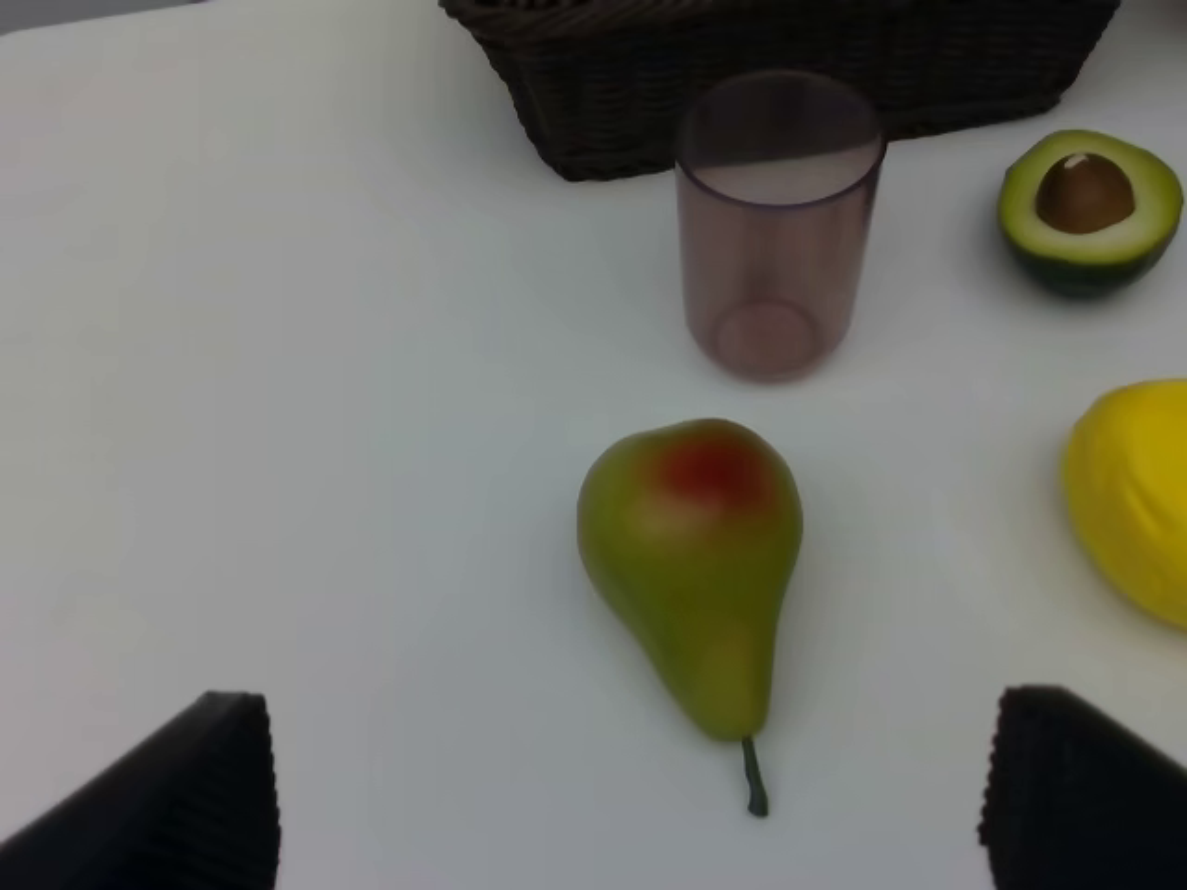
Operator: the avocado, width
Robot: Around 6.3 cm, I'd say.
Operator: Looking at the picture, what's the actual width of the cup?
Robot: That'd be about 6.6 cm.
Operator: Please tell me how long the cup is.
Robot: Around 11.1 cm long.
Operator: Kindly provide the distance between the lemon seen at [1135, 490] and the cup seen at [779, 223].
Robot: Close to 13.5 cm.
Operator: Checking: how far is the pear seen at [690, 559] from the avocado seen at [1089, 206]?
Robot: Best guess: 21.2 cm.
